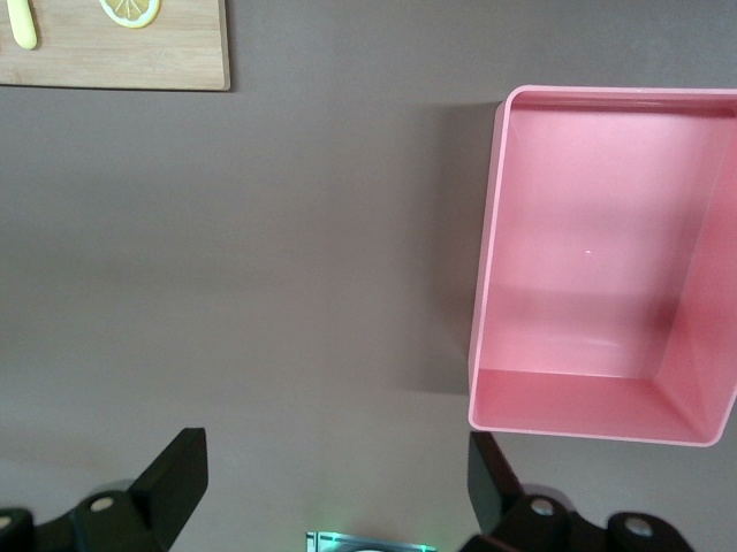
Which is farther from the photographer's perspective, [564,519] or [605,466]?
[605,466]

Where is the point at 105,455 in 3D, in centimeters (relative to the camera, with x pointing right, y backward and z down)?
(-38.9, -64.5, 26.1)

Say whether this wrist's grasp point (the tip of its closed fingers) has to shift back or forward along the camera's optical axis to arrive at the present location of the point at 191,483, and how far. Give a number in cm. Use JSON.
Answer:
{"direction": "back", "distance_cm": 2.6}

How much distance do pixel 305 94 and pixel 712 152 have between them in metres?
0.400

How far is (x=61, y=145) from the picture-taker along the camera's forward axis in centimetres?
48.6

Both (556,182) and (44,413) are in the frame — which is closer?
(556,182)

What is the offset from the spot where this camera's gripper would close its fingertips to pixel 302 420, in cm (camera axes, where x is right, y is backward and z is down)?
(-8.0, -42.4, 12.9)

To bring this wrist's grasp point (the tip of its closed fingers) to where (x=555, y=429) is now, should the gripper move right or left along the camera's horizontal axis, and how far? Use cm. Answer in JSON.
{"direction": "right", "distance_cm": 19.4}

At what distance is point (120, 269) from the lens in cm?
53.3

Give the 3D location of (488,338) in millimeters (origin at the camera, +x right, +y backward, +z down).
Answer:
(137, -519, 71)

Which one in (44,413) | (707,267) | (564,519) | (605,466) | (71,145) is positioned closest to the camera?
(564,519)

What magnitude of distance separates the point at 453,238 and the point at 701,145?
25.2 centimetres

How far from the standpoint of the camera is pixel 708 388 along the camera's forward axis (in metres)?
0.438

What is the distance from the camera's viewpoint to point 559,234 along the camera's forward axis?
468mm

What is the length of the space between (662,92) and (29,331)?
0.740m

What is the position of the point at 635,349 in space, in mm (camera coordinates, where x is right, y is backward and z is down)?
(302, -506, 82)

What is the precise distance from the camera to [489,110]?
0.434m

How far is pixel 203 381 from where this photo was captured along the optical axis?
1.902 ft

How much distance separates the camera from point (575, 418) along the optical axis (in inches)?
18.02

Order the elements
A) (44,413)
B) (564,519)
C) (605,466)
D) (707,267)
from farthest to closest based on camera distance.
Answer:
(44,413)
(605,466)
(707,267)
(564,519)

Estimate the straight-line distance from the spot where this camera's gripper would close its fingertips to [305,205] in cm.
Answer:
35.4

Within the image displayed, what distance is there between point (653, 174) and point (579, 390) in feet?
0.796

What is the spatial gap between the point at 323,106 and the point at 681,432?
0.485 meters

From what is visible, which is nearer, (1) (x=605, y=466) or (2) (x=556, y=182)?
(2) (x=556, y=182)

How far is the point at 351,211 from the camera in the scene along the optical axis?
1.581 feet

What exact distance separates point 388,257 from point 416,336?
0.103 m

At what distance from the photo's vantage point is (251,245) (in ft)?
1.661
